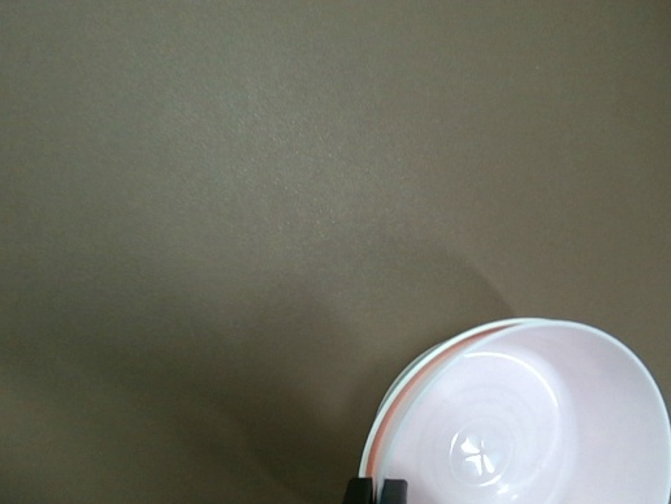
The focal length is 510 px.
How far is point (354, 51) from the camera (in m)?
0.194
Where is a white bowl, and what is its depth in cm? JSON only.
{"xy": [524, 430], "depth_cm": 21.1}
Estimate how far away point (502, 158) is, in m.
0.212
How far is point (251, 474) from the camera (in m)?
0.203
